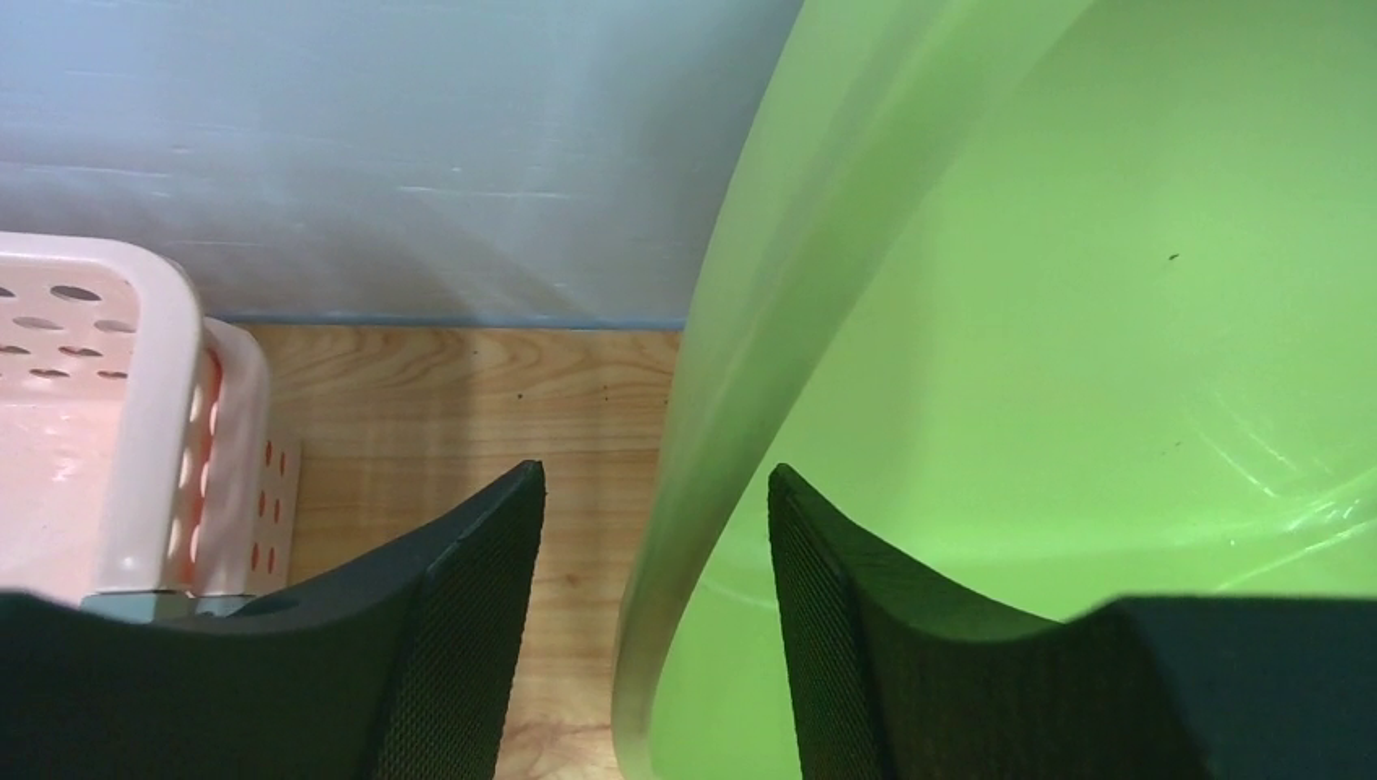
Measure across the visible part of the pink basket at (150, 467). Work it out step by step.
Actual size: about 6.3 cm
Opposite edges: (150, 252), (150, 590)
Apparent size = 590 - 252 = 338 px
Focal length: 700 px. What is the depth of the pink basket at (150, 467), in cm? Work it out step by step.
Distance = focal length * actual size / apparent size = 700 * 6.3 / 338 = 13.0 cm
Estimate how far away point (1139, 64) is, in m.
0.13
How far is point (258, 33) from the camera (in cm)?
13.3
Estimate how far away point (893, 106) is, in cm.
6.2
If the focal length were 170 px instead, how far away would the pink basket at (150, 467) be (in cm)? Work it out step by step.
Distance = focal length * actual size / apparent size = 170 * 6.3 / 338 = 3.2 cm
